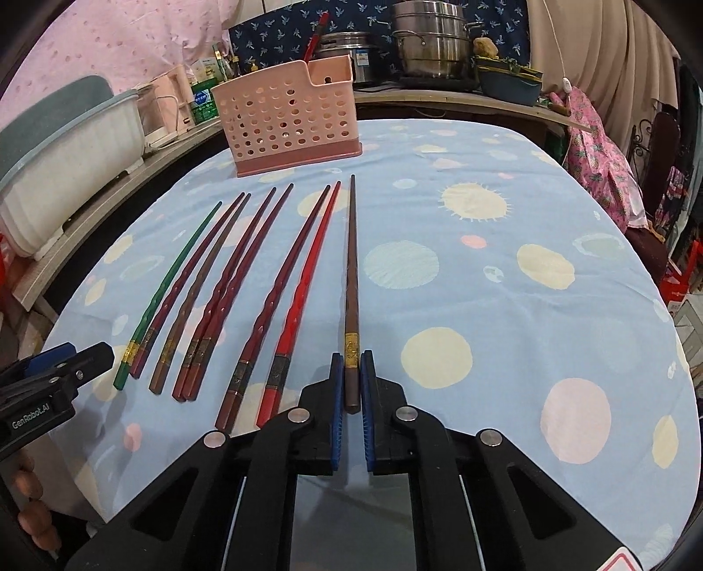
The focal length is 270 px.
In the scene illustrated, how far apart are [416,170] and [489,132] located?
0.263m

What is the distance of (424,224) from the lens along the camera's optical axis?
0.652 ft

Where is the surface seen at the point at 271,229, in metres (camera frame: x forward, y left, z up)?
(0.225, 0.071, 0.057)

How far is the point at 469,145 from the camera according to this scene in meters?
0.324

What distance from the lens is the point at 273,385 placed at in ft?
0.406

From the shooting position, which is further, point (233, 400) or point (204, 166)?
point (204, 166)

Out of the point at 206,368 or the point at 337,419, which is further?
the point at 206,368

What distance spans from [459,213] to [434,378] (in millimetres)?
145

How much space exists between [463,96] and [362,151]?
545 millimetres

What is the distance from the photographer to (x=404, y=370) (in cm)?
12.4

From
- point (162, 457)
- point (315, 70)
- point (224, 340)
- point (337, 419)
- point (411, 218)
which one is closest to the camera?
point (337, 419)

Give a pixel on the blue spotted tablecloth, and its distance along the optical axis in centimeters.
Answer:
(483,220), 19.5 centimeters

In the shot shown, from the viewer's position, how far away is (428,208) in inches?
8.41

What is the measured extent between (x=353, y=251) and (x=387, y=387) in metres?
0.113

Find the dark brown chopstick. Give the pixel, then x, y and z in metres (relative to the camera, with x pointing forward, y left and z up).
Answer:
(352, 264), at (0.176, 0.001, 0.020)

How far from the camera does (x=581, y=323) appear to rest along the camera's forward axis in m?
0.120

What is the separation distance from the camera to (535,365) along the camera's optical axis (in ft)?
0.365

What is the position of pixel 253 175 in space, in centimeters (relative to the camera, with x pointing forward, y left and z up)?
(33.6, 13.9, 16.7)

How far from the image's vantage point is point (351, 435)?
10.6 cm
